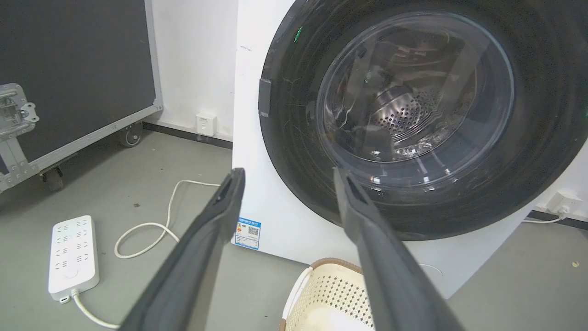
Question: Find a black flight case and give the pixel.
Answer: (69, 68)

Question: is there a white power strip here
Answer: yes

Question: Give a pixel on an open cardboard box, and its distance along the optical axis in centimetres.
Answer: open cardboard box not found

